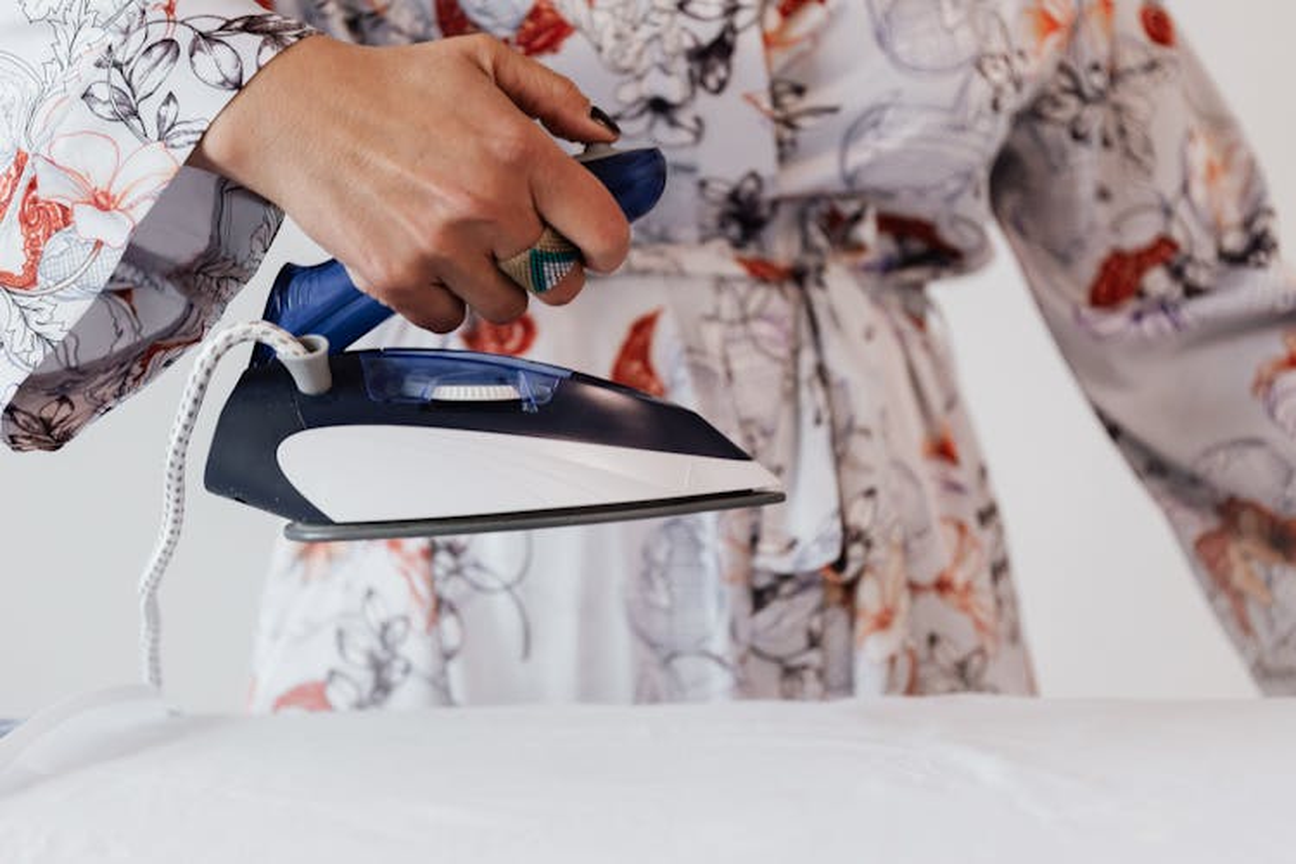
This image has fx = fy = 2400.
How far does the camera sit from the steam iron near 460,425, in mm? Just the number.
1048
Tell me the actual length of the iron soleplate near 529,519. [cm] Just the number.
21.8
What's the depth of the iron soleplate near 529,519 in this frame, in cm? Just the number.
105.9
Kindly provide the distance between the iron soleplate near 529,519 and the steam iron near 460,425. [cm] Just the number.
5.2
